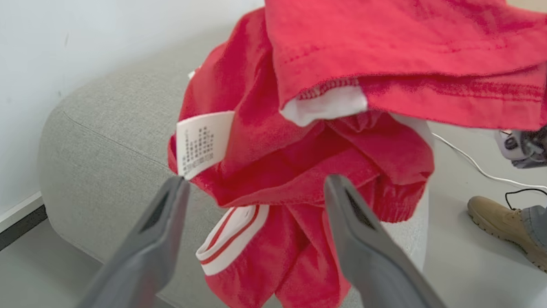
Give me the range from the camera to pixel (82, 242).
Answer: It's 484 mm away.
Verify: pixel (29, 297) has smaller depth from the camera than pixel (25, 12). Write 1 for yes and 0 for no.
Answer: 0
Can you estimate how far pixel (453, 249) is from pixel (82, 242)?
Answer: I get 841 mm.
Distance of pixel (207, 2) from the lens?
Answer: Around 886 mm.
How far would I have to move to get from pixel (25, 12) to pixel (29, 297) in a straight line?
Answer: Just about 489 mm.
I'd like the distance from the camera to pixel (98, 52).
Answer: It's 619 mm away.
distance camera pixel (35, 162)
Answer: About 573 mm.
